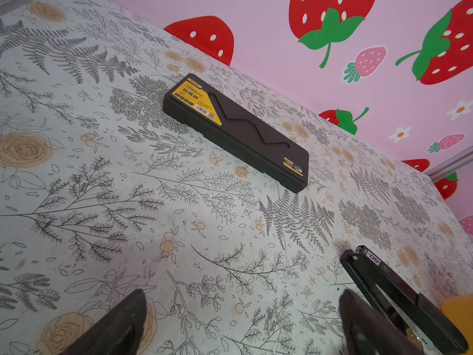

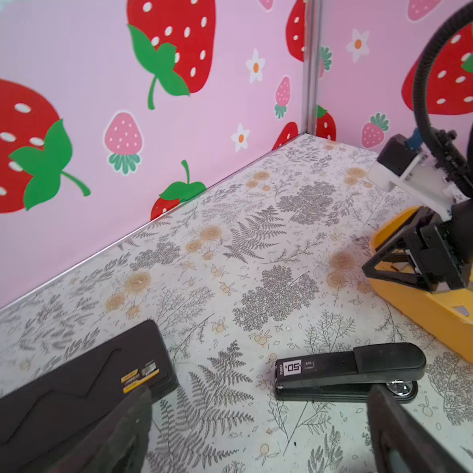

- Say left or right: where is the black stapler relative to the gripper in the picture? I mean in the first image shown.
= right
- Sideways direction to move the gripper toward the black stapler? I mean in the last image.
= right
